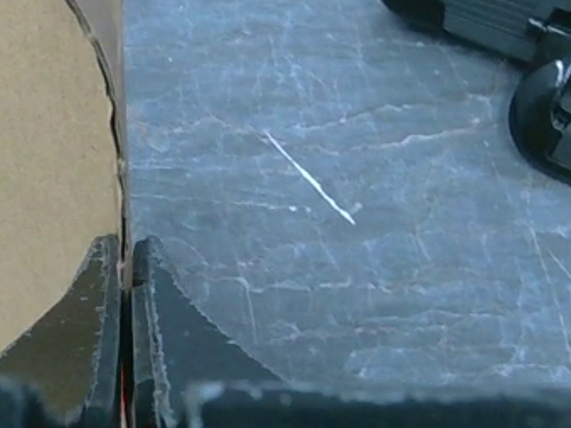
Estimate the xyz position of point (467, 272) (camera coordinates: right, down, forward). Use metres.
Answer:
(0.073, 0.024, 0.328)

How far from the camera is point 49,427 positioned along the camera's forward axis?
0.040 m

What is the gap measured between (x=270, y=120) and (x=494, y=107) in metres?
0.109

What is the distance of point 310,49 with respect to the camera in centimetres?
40.7

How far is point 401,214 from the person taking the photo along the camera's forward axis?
0.345 m

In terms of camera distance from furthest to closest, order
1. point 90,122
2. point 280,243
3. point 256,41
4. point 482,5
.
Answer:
point 256,41
point 482,5
point 280,243
point 90,122

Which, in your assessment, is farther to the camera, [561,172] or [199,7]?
[199,7]

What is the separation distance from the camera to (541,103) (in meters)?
0.344

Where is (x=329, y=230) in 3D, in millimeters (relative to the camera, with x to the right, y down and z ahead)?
(18, 7, 339)

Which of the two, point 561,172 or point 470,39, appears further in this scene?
point 470,39

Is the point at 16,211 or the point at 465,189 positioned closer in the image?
the point at 16,211

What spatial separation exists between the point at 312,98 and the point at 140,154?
3.70 inches

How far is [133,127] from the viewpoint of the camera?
1.226 feet

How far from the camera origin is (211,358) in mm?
86

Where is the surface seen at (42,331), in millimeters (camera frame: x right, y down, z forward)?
(-31, 15, 91)

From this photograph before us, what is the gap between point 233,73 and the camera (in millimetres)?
397

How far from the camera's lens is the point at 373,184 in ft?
1.163

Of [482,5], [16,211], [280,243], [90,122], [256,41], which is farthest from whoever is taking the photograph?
[256,41]

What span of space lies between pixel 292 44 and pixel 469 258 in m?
0.155

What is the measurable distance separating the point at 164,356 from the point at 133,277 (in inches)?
1.36

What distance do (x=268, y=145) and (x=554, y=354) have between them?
0.152 m

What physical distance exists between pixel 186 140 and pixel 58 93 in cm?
23.0

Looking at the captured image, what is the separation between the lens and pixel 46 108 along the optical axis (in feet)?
0.469
